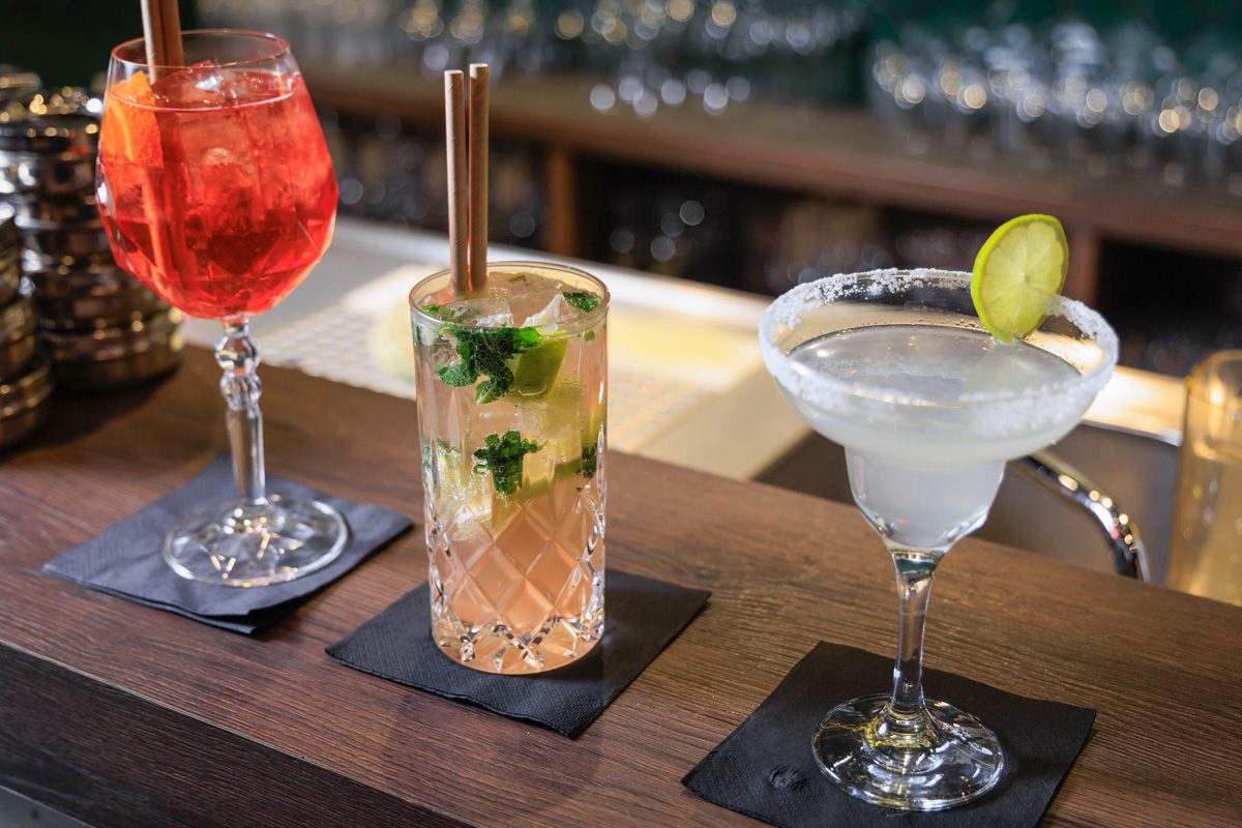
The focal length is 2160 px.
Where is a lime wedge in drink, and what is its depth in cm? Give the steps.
Position in the image: (1018, 274)
Edge pixels: (994, 335), (1043, 216)
Span in pixels = √((1043 − 994)² + (335 − 216)²) = 129 px
Real span ≈ 4.3 cm
Depth = focal length × real span ÷ span in pixels = 2160 × 4.3 ÷ 129 = 72.0 cm
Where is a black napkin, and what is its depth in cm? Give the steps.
Position in the image: (535, 692)
Edge pixels: (342, 663), (691, 618)
Span in pixels = √((691 − 342)² + (663 − 618)²) = 352 px
Real span ≈ 13.0 cm
Depth = focal length × real span ÷ span in pixels = 2160 × 13.0 ÷ 352 = 79.8 cm
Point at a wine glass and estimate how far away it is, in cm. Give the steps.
Position in the image: (223, 257)
Edge pixels: (197, 33), (260, 585)
Span in pixels = √((260 − 197)² + (585 − 33)²) = 556 px
Real span ≈ 21.5 cm
Depth = focal length × real span ÷ span in pixels = 2160 × 21.5 ÷ 556 = 83.5 cm
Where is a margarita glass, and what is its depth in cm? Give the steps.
Position in the image: (923, 475)
Edge pixels: (908, 807), (934, 271)
Span in pixels = √((934 − 908)² + (807 − 271)²) = 537 px
Real span ≈ 18.0 cm
Depth = focal length × real span ÷ span in pixels = 2160 × 18.0 ÷ 537 = 72.4 cm
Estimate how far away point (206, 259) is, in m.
0.836
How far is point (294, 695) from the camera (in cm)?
77.8
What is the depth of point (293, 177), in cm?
84.0
